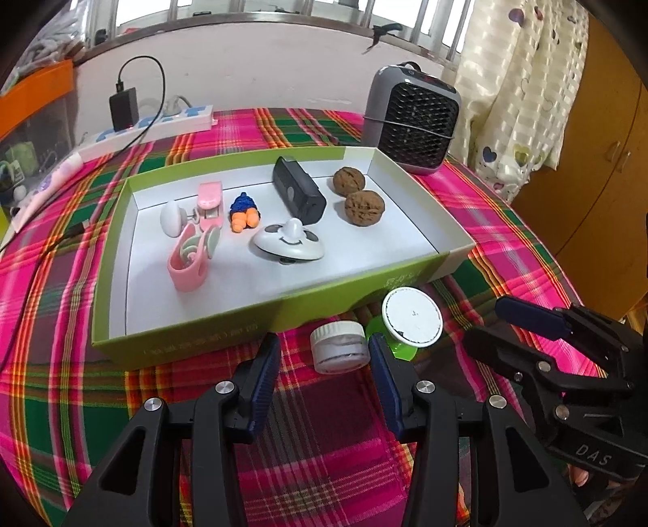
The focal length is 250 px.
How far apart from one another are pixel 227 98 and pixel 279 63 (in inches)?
5.18

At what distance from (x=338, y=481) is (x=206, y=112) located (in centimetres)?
43.9

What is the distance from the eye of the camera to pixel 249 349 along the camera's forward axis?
0.122 m

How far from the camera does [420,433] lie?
0.063 meters

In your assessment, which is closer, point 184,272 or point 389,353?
point 389,353

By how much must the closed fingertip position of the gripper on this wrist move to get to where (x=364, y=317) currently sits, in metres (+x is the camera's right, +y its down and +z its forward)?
(0.024, -0.010, 0.016)

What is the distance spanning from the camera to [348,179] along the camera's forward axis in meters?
0.206

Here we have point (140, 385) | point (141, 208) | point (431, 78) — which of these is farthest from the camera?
point (431, 78)

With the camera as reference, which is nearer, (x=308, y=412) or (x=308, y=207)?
(x=308, y=412)

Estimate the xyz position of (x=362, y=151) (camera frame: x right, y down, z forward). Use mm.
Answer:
(39, -126, 229)

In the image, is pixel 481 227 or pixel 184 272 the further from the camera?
pixel 481 227

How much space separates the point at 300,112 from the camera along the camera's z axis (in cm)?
40.2

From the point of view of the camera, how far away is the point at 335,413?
110 mm

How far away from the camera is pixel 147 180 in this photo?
0.153 metres

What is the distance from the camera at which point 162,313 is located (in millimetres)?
122

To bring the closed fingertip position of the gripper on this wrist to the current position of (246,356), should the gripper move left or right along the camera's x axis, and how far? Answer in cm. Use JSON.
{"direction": "left", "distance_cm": 3.9}

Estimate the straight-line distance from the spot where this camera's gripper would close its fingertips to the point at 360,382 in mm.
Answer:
30

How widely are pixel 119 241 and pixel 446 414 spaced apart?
19.5cm

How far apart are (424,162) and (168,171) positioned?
0.906 ft

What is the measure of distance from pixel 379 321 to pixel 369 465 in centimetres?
7.7

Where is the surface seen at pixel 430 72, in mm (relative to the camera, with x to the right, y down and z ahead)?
(284, -538, 453)

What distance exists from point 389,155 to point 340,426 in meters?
0.271

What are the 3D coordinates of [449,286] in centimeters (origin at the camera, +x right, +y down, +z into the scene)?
(9.7, 0.9, 17.6)

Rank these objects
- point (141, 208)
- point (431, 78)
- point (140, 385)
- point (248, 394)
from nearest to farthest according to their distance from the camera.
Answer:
point (248, 394)
point (140, 385)
point (141, 208)
point (431, 78)

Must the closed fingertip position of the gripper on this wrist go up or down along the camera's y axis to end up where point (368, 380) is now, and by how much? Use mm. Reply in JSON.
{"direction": "down", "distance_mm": 21}

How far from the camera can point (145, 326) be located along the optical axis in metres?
0.114

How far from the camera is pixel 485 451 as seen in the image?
0.048 metres
